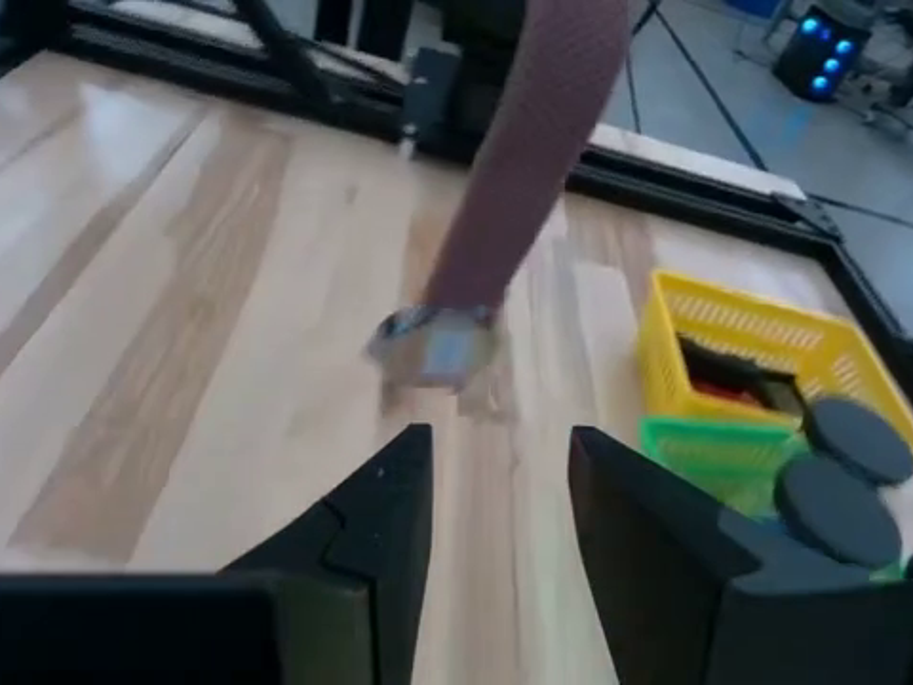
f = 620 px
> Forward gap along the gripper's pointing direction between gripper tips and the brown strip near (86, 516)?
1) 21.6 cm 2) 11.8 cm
2
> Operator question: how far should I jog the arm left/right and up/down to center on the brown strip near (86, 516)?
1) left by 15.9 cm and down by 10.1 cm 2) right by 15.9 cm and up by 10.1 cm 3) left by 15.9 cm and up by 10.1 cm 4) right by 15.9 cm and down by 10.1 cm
1
